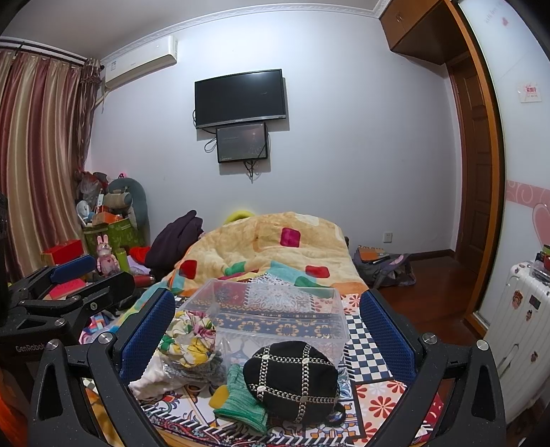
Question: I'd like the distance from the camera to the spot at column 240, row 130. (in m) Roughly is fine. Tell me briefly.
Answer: The distance from the camera to the spot at column 240, row 130 is 1.6 metres.

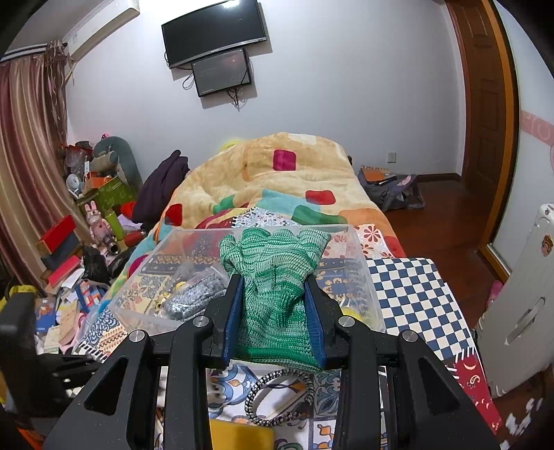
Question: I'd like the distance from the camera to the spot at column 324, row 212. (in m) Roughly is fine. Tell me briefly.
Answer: The distance from the camera to the spot at column 324, row 212 is 0.5 metres.

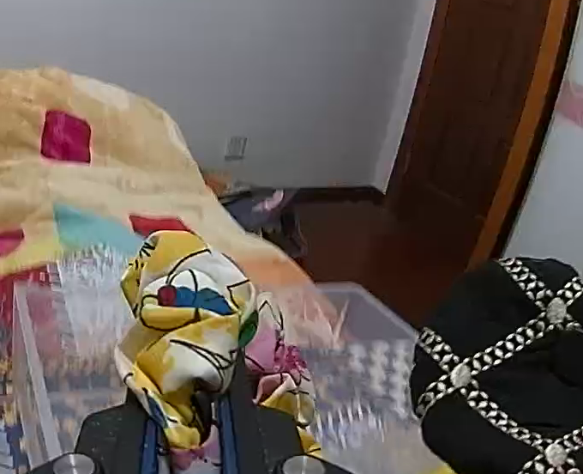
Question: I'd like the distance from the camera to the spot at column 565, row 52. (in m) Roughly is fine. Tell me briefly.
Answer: The distance from the camera to the spot at column 565, row 52 is 1.2 metres.

